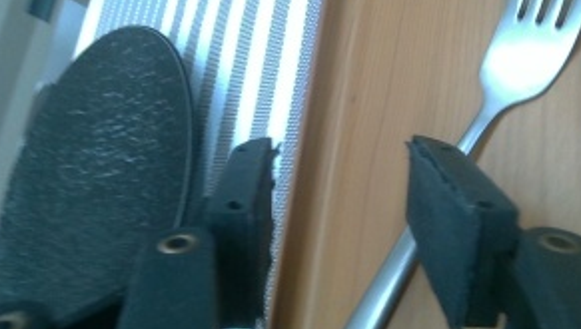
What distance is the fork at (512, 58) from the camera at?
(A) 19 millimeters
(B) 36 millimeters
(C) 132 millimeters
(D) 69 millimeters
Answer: (C)
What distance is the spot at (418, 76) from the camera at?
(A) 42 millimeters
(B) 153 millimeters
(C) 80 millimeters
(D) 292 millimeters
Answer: (B)
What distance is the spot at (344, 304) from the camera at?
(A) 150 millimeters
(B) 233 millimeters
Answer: (A)
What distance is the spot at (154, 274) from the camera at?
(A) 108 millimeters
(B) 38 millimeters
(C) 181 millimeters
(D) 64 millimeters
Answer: (D)
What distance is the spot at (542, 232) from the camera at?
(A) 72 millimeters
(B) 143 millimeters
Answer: (A)
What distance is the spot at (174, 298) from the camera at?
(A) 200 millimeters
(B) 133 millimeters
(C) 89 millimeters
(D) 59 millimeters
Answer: (D)
